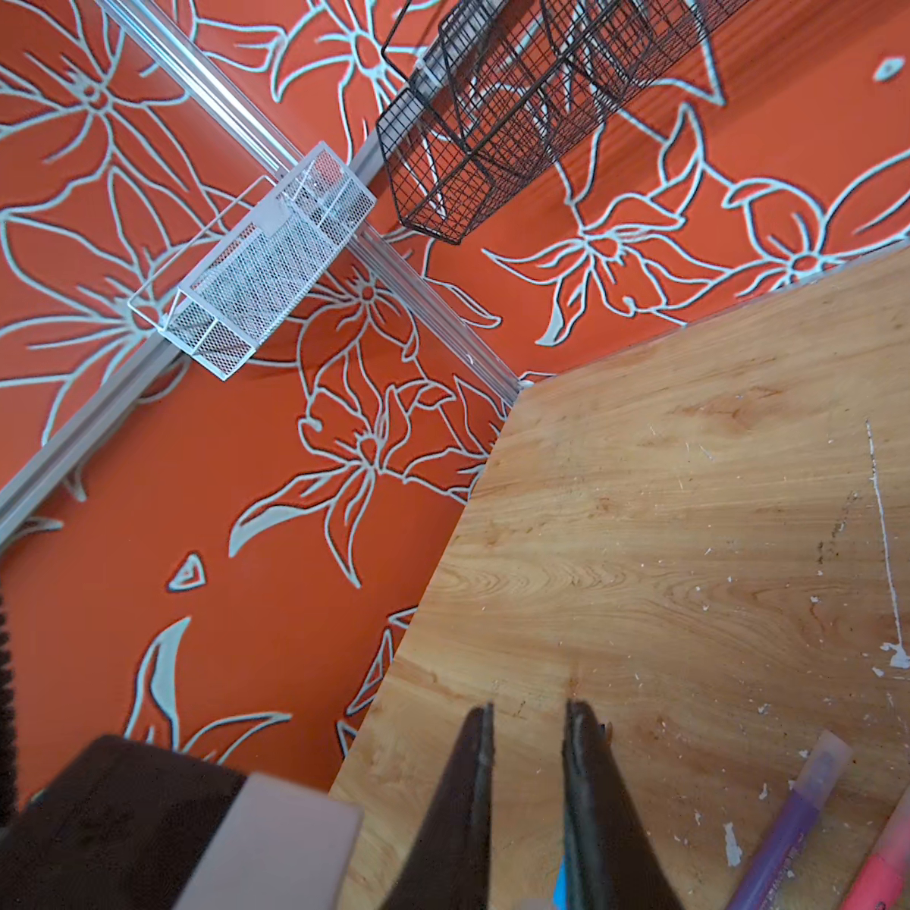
Input: Does the TCP fall short of the purple pen at (822, 769) after 8 cm along its heading?
Output: Yes.
Input: Is the purple pen at (822, 769) located at the right of the gripper, in this picture?
Output: Yes.
